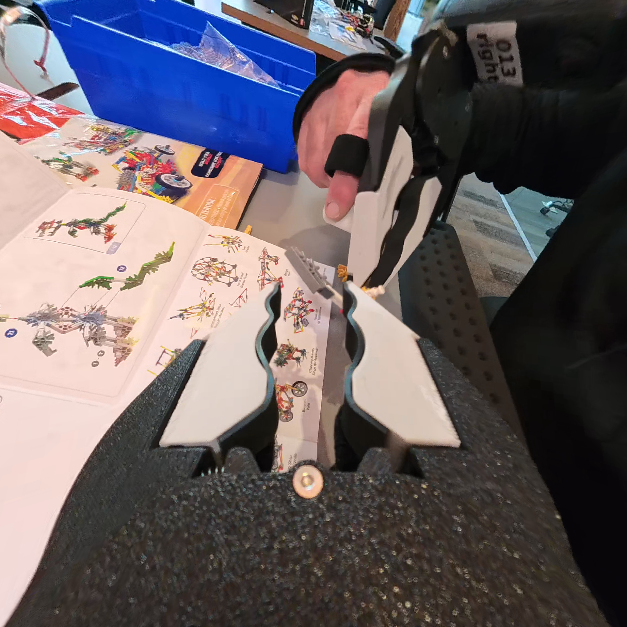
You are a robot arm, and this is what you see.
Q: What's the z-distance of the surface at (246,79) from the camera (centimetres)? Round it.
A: 30
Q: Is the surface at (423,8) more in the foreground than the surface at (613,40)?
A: Nope
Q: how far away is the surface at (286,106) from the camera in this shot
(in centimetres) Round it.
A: 32
